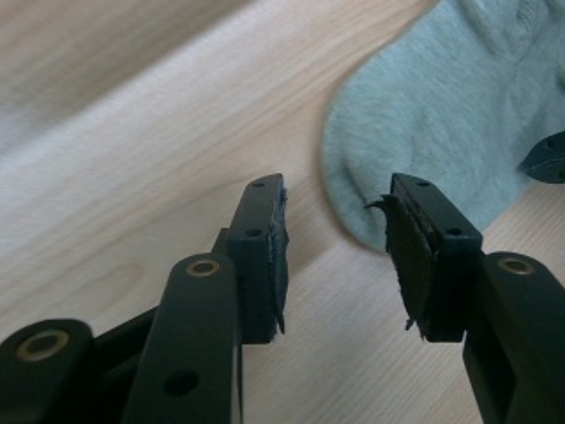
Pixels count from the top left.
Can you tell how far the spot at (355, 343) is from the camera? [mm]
135 mm

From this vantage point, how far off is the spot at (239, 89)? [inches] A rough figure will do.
5 in

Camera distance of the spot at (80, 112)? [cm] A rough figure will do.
12 cm

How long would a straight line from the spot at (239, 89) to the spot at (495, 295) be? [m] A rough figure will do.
0.10 m

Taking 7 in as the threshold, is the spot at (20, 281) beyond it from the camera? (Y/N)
N

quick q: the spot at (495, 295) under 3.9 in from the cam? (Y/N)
Y

